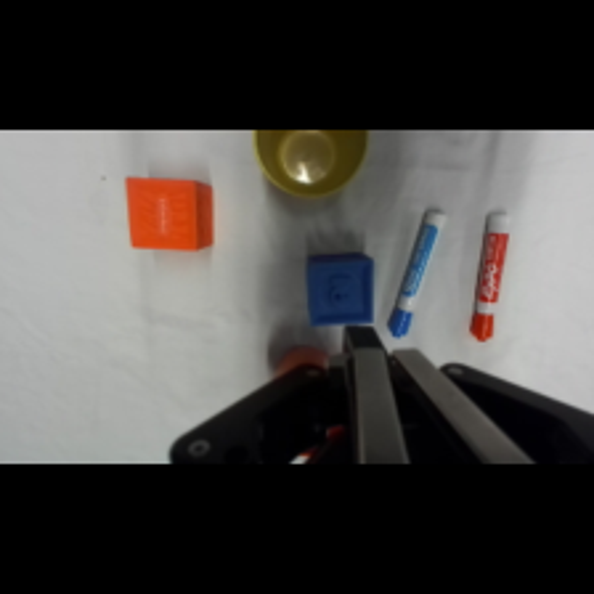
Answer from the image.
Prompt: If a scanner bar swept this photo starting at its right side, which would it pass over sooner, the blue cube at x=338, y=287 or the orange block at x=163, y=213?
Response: the blue cube

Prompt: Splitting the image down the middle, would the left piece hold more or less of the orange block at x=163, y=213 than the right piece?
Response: more

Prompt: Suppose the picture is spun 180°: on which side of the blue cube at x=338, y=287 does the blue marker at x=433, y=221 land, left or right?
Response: left

